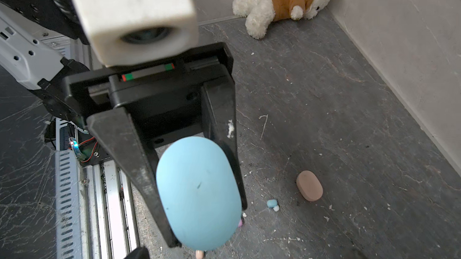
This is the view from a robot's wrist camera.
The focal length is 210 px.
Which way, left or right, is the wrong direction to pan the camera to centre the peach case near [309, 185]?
left
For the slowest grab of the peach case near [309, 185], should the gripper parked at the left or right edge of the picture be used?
left
